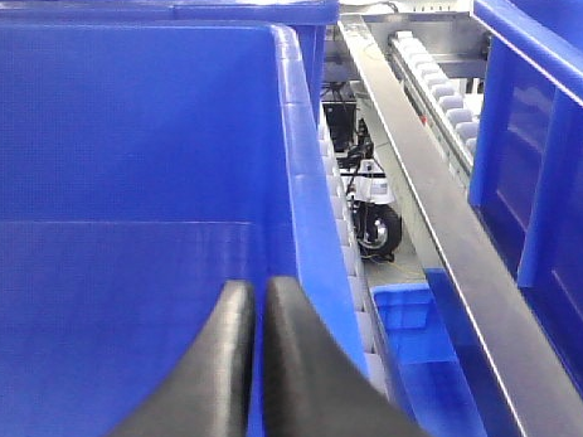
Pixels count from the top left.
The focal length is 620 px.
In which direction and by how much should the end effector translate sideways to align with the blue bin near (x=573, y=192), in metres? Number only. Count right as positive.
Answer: +0.182
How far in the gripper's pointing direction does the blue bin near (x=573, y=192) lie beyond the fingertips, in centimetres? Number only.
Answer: 22.2
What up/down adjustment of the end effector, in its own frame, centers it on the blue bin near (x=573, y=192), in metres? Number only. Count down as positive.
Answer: +0.074
